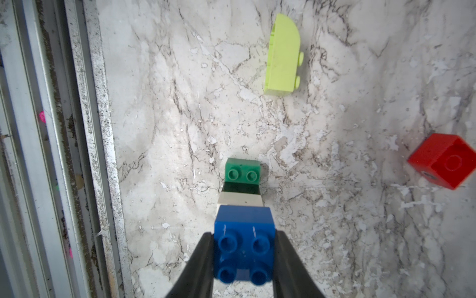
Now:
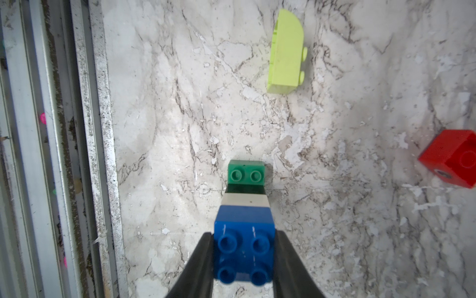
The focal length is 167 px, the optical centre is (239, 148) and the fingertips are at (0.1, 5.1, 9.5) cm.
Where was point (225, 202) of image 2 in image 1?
[223, 200]
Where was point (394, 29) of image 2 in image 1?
[391, 32]
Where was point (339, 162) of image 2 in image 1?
[332, 162]
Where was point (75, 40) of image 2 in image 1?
[71, 37]
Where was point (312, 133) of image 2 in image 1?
[307, 135]
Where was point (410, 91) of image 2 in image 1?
[404, 95]
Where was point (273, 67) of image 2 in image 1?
[270, 71]
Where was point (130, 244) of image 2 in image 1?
[132, 237]
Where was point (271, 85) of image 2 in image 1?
[267, 88]
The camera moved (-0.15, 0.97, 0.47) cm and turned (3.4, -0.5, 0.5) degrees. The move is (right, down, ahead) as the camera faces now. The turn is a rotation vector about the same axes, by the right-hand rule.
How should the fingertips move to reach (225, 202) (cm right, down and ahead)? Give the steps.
Match in image 1: (223, 200)
Lens distortion: small
Corrected for the turn = (223, 200) rotated by (-3.4, 0.5, -0.5) degrees = (225, 211)
Disparity in y = 211 - 202 = 9 px, too small to triangulate
Depth ≈ 9.9 cm
Right of the camera ≈ -0.8 cm
Down from the camera ≈ 3.0 cm
From the fingertips = (right, down, depth) - fingertips = (-0.8, 3.0, 9.9) - (0.1, 5.1, 9.5) = (-0.9, -2.1, 0.4) cm
Between the fingers? maybe
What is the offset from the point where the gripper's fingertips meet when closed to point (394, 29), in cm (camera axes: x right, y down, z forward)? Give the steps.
Match in image 1: (391, 32)
Lens distortion: small
Corrected for the turn = (391, 32) rotated by (-3.4, 0.5, -0.5) degrees = (387, 44)
Disparity in y = 44 - 29 = 15 px
Pixels from centre = 44 - 148 = -104 px
Depth = (focal length * move down - pixels from centre * move ahead) / disparity = (167 * 0.97 - (-104) * 0.47) / 15 = (161.99 - (-48.88)) / 15 = 210.87 / 15 = 14.1 cm
Right of the camera ≈ 13.2 cm
Down from the camera ≈ -9.4 cm
From the fingertips = (right, down, depth) - fingertips = (13.2, -9.4, 14.1) - (0.1, 5.1, 9.5) = (13.1, -14.5, 4.6) cm
Between the fingers? no
